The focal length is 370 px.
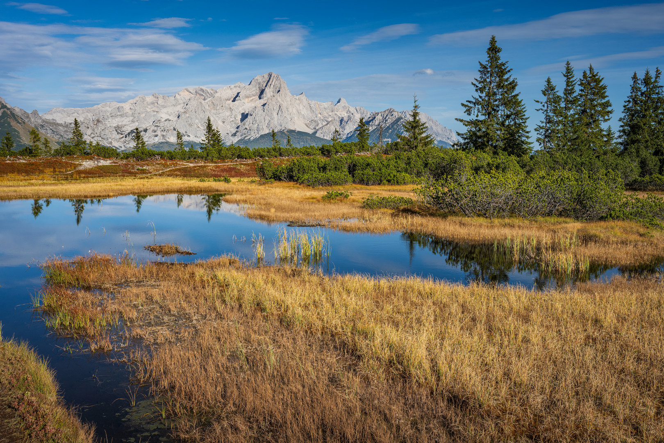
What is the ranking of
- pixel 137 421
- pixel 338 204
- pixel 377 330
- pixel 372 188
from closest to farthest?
pixel 137 421 → pixel 377 330 → pixel 338 204 → pixel 372 188

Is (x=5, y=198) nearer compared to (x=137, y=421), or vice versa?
(x=137, y=421)

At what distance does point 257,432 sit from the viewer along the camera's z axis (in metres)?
5.30

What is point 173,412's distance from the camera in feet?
19.9

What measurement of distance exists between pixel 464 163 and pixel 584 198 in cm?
1483

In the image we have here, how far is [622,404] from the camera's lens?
5.51 m

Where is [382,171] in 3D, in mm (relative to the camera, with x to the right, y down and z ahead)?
(7781, -7718, 56688)

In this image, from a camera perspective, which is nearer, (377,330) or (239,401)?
(239,401)

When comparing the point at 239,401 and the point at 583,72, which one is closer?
the point at 239,401

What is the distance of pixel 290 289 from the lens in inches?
459

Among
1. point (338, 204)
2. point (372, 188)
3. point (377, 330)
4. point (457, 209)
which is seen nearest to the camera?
point (377, 330)

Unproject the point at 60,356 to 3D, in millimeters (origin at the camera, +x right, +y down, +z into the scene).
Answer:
(-6095, 3032, 8211)

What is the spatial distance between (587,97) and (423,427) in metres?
67.7

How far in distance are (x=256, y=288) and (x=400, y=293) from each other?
4.59m

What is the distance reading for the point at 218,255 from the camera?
18.1 meters

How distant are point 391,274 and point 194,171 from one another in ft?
237

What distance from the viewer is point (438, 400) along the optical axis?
5.89 m

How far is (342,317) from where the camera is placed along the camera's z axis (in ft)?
30.5

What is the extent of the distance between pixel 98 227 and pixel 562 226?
99.5ft

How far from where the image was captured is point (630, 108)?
56562 millimetres

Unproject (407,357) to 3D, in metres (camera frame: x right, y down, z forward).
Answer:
(1.45, 2.61, 7.04)

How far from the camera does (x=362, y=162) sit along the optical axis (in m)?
58.7

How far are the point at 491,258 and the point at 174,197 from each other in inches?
1539
